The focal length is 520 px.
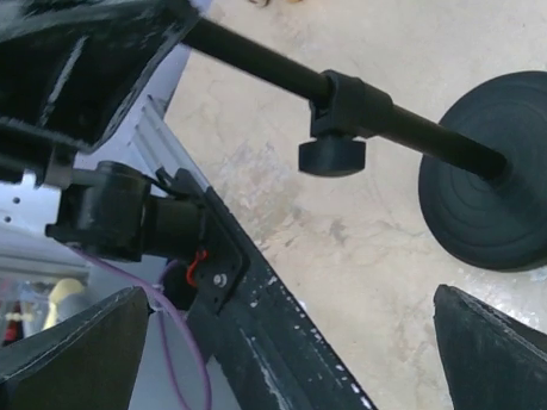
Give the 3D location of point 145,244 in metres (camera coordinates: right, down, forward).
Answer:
(-0.124, 0.039, 0.510)

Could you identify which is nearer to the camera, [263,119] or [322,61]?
[322,61]

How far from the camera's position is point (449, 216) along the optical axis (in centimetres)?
31.0

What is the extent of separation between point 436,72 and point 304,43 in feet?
0.556

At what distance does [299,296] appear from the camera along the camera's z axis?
0.426 meters

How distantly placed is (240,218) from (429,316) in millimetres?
246

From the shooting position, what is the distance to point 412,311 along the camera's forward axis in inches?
13.14

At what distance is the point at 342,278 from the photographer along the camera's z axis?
0.391 m

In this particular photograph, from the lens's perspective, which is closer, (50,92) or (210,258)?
(50,92)

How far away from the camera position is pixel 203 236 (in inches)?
21.40

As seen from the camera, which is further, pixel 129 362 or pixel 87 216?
pixel 87 216

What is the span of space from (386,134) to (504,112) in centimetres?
11.2

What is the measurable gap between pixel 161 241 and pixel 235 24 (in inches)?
10.70

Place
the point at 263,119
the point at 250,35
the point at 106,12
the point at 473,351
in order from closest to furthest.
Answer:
the point at 473,351
the point at 106,12
the point at 263,119
the point at 250,35

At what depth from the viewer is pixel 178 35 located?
0.165 m

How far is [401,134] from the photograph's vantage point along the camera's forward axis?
228mm

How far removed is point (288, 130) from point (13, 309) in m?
1.218

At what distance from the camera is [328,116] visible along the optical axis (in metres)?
0.205

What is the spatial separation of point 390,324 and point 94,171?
0.293 meters

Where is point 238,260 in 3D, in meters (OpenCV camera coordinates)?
(-0.032, 0.053, 0.490)

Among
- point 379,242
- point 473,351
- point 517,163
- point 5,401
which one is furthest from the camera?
point 379,242

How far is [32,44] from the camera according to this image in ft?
0.563

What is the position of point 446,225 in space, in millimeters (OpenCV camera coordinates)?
(106, 13, 312)
